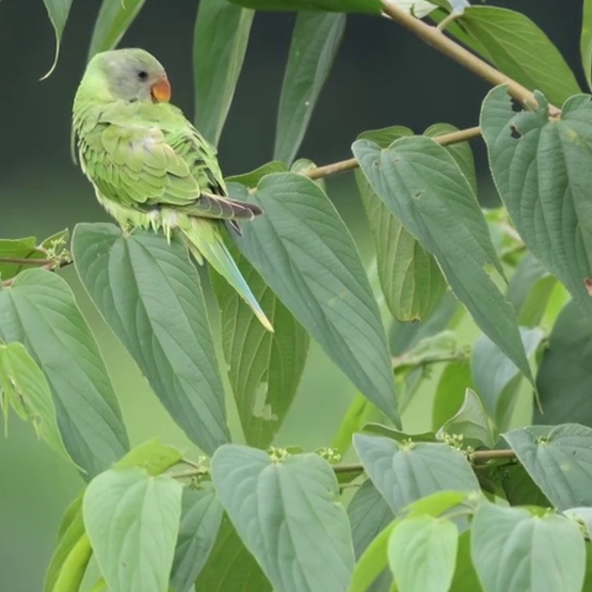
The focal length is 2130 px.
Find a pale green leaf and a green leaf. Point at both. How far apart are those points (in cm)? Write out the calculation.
Pale green leaf: pixel (322, 280), depth ~ 132.9 cm
Green leaf: pixel (575, 203), depth ~ 141.9 cm
Offset across the image ~ 16.9 cm
Depth offset = 141.9 - 132.9 = 9.0 cm
Distance = sqrt(offset across the image**2 + depth offset**2) = sqrt(16.9**2 + 9.0**2) = 19.1 cm
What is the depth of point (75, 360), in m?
1.27
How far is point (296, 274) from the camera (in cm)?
133.8
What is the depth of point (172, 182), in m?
1.49
